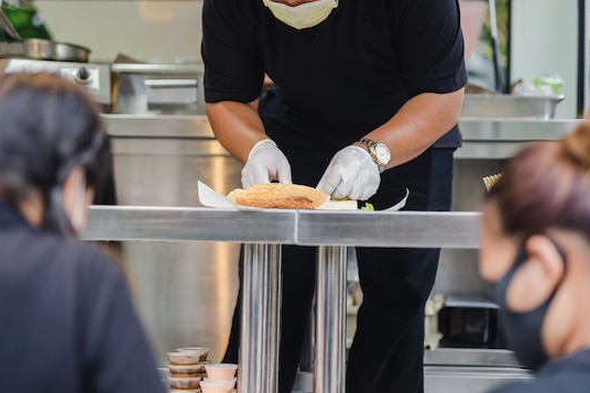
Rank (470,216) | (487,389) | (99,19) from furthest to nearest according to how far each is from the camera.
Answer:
(99,19) → (487,389) → (470,216)

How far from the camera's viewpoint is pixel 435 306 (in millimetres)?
3115

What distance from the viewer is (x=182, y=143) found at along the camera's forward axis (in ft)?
10.3

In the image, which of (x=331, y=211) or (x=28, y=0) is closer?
(x=331, y=211)

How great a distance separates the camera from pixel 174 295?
3212mm

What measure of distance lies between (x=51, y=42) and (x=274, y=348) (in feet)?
7.04

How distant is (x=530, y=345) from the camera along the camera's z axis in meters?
0.97

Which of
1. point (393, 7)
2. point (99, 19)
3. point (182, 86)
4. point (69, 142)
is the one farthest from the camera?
point (99, 19)

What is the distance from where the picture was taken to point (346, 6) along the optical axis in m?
2.17

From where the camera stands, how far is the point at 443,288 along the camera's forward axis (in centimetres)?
338

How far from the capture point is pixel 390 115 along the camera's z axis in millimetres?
2355

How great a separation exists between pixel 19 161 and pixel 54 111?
6 cm

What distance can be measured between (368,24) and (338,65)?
0.44 ft

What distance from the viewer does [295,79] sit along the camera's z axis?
2313 millimetres

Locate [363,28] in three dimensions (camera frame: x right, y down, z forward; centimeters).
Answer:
(18, -43, 220)

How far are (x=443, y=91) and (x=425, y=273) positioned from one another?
48 cm

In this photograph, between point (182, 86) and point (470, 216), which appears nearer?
point (470, 216)

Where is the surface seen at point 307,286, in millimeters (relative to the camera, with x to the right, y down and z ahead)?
(34, 239, 2280)

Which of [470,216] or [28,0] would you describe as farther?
[28,0]

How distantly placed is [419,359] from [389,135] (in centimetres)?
60

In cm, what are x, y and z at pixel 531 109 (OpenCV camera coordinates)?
(85, -31, 311)

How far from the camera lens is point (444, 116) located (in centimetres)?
222

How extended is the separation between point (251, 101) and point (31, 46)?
1332 millimetres
